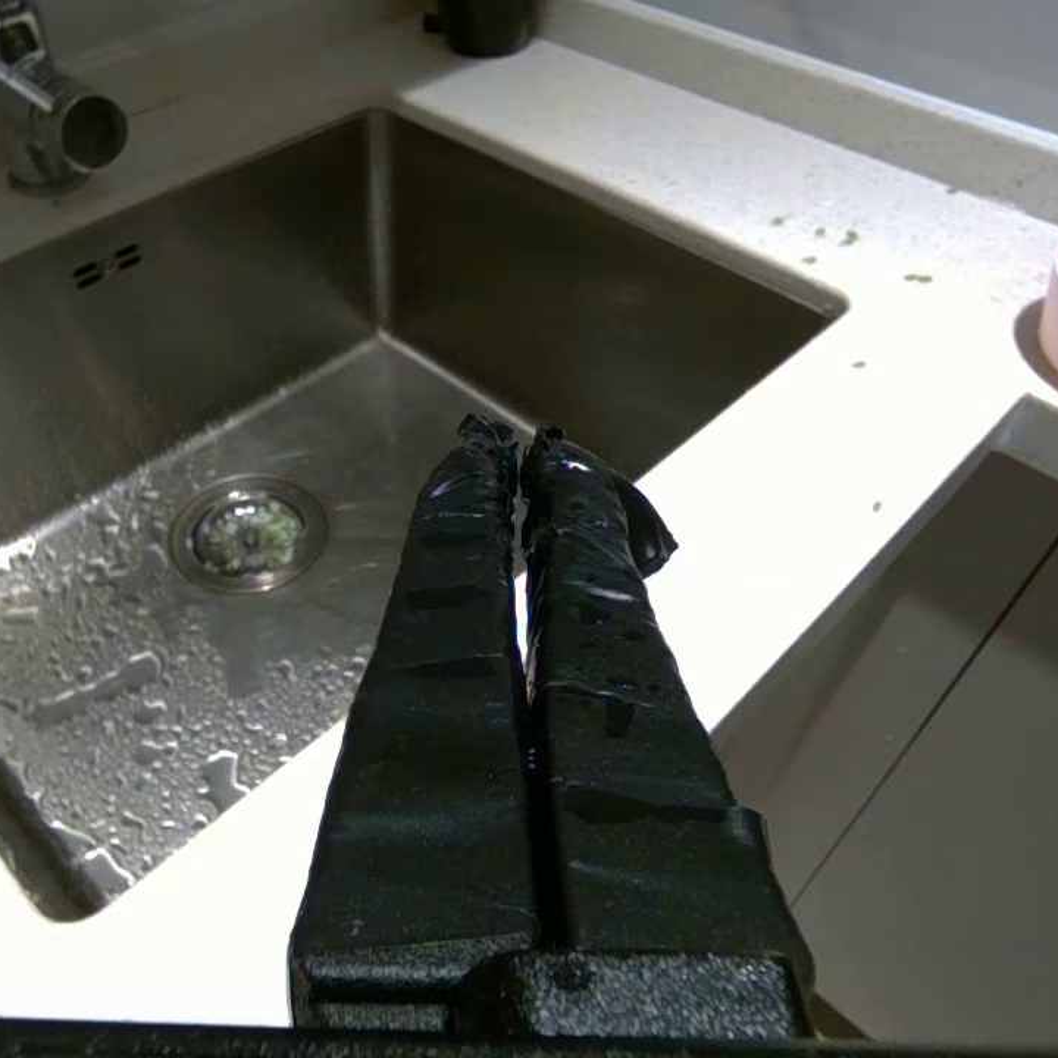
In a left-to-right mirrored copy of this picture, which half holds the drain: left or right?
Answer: right
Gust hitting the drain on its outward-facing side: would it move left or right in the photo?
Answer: right
